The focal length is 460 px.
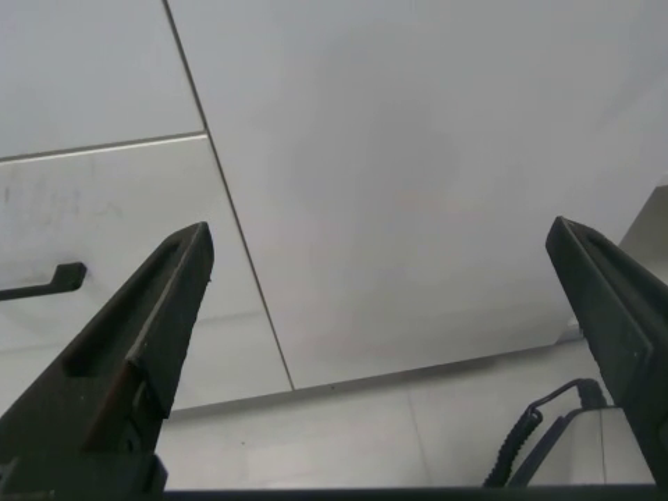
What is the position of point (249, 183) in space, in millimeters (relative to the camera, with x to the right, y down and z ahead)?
(-60, -49, 334)

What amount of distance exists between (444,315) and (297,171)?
0.954 ft

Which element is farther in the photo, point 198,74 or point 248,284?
point 248,284

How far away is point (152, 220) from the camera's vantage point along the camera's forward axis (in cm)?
34.8

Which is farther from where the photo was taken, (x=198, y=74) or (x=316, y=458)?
(x=316, y=458)

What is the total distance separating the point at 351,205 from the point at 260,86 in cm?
12.4

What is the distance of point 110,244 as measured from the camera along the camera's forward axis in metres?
0.362

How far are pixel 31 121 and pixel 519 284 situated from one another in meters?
0.468

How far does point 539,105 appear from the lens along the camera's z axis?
0.317m

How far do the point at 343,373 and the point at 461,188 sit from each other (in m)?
0.343

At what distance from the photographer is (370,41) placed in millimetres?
265

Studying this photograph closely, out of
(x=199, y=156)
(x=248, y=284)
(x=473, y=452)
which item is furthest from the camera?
(x=473, y=452)

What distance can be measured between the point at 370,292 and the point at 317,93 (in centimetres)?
23.8

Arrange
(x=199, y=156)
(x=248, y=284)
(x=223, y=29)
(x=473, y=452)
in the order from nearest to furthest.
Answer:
(x=223, y=29) < (x=199, y=156) < (x=248, y=284) < (x=473, y=452)

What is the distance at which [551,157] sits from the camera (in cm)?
36.0

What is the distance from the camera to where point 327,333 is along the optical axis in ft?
1.720

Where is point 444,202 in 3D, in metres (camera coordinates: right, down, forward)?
(0.093, -0.040, 0.381)

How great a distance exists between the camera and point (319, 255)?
1.348ft

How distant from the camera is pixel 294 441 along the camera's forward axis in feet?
2.288

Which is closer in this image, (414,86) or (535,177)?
(414,86)

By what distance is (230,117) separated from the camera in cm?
29.0

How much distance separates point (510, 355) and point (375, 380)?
0.769 ft

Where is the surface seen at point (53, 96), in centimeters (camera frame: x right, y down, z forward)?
(-15.9, -8.8, 26.5)
